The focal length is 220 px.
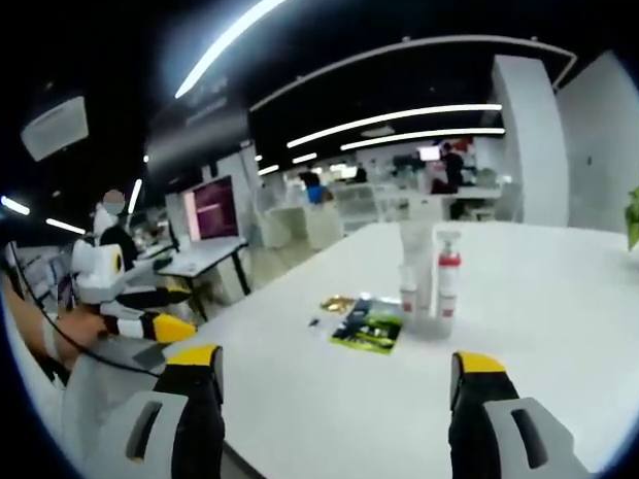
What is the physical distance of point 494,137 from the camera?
3238mm

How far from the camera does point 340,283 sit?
0.58 meters

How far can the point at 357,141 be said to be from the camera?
4.84 metres

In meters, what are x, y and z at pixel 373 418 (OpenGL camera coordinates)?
(0.061, -0.217, -0.193)

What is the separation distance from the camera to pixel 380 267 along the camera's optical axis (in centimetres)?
63.3

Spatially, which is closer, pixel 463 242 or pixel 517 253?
pixel 517 253

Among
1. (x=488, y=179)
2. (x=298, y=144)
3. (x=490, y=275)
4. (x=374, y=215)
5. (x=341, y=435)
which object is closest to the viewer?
(x=341, y=435)

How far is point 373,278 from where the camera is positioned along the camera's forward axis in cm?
56.8

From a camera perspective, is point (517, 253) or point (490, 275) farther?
point (517, 253)

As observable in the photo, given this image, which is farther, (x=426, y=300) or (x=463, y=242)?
(x=463, y=242)

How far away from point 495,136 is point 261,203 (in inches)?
205.14

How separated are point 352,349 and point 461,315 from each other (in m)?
0.22

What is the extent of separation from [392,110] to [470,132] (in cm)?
181.7

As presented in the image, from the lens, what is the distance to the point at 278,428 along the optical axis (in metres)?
0.20

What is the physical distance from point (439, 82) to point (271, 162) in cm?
421.6

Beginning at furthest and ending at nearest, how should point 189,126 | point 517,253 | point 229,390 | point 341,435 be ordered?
point 189,126, point 517,253, point 229,390, point 341,435

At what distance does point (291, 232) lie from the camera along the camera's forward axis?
12.660 feet

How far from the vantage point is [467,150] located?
12.162 ft

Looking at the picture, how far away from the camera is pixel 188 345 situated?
15.61 inches

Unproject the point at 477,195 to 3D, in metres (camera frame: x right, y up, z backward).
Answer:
(1.714, 0.517, -1.904)

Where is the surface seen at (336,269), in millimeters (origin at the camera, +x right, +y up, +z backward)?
(54, -95, -685)

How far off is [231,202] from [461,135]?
5009mm

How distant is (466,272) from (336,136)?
5.14 m
